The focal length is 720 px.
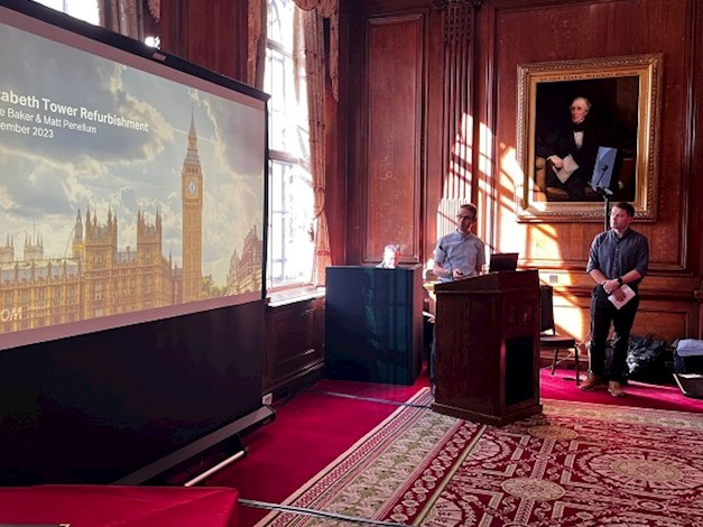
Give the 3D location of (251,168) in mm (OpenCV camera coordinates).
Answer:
(-615, -584, 4399)

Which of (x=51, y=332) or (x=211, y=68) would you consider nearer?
(x=51, y=332)

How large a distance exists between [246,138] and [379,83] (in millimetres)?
3384

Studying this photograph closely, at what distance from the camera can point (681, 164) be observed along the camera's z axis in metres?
6.47

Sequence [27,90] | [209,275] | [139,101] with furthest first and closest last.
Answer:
1. [209,275]
2. [139,101]
3. [27,90]

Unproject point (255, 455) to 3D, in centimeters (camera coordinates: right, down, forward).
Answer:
(-55, 110, 409)

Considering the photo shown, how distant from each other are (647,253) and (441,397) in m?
2.06

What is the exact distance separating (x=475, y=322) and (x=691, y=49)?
3.59 metres

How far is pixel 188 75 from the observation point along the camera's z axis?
3.79 metres

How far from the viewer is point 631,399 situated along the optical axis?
18.3ft

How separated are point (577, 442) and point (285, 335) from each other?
2.33 meters

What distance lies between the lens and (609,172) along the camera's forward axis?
252 inches

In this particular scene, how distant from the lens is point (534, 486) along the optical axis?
12.0 ft

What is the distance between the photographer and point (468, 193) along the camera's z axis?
23.2ft

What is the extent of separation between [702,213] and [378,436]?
12.7 feet

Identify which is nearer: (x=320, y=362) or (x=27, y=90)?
(x=27, y=90)

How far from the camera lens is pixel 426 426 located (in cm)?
471

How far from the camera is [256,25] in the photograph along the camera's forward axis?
532cm

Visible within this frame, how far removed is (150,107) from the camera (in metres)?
3.48

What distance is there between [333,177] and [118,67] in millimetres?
4013

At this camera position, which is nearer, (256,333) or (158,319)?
(158,319)

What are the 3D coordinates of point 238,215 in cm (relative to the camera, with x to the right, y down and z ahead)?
(-68, -28, 427)

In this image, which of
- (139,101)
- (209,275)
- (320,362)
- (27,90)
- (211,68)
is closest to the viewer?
(27,90)
